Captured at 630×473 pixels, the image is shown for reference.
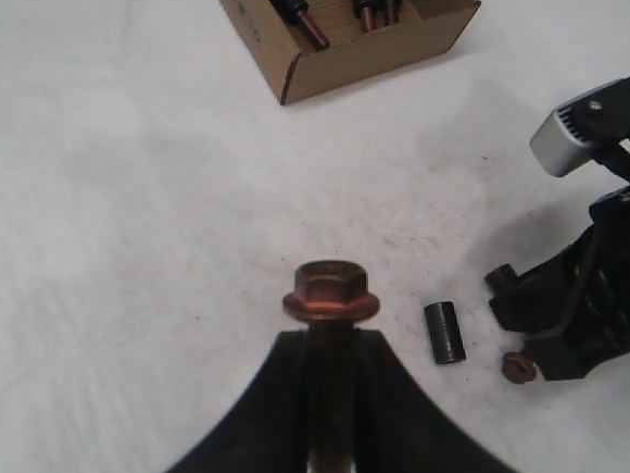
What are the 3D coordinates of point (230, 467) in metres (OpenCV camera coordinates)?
(-0.011, 0.029, 0.069)

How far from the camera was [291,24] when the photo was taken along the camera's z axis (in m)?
0.384

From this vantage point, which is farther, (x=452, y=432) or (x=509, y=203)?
(x=509, y=203)

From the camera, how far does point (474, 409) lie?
12.47 inches

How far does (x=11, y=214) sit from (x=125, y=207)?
2.29 inches

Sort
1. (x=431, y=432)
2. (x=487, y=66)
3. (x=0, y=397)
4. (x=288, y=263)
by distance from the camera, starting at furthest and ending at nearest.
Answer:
(x=487, y=66)
(x=288, y=263)
(x=0, y=397)
(x=431, y=432)

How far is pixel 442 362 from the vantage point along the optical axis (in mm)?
312

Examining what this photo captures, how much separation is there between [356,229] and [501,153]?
0.132 meters

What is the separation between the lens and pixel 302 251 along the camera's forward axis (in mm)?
326

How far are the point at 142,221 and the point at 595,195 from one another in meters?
0.320

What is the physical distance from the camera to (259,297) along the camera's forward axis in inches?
12.17

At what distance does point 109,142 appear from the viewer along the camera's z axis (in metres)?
0.320

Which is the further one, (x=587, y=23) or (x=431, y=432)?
(x=587, y=23)

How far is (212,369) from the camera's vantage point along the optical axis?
0.289 metres

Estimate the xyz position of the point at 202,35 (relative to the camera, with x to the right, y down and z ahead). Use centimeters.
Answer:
(-7.7, -13.8, 36.3)

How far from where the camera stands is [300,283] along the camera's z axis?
0.343 feet

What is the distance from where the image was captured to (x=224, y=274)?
1.013ft

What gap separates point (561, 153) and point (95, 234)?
246mm

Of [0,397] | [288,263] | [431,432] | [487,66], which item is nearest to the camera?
[431,432]

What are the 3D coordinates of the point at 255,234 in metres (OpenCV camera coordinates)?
(-0.036, -0.001, 0.322)

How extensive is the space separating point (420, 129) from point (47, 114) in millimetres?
242

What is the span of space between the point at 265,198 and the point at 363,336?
9.03 inches

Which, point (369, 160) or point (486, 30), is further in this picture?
point (486, 30)
